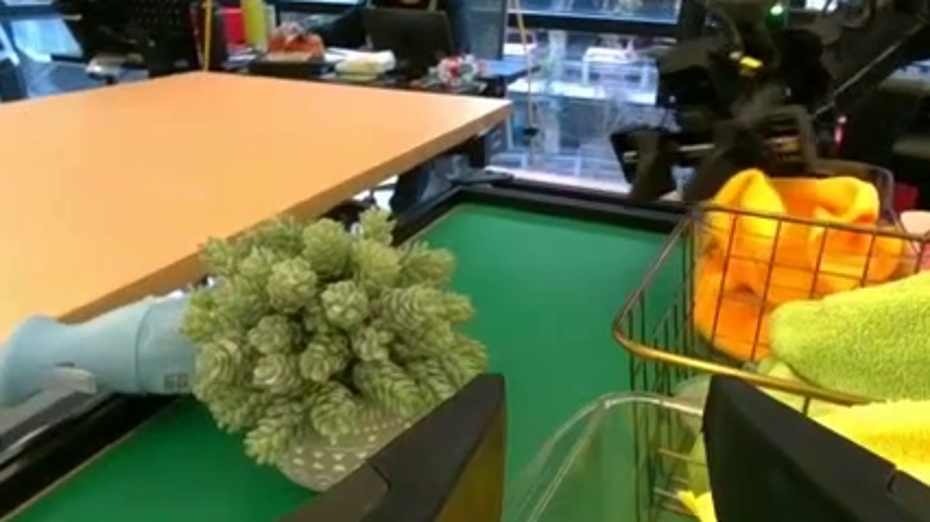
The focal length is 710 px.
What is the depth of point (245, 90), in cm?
135.6
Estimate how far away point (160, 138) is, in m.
0.984
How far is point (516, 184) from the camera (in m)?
0.883
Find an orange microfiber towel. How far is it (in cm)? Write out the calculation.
Location: (769, 261)
Opposite edges: (694, 299), (872, 188)
Size in the image = sqrt((872 - 694)^2 + (299 - 188)^2) = 210 px
Actual size: about 15.7 cm
Depth = focal length * actual size / size in the image = 710 * 15.7 / 210 = 53.1 cm
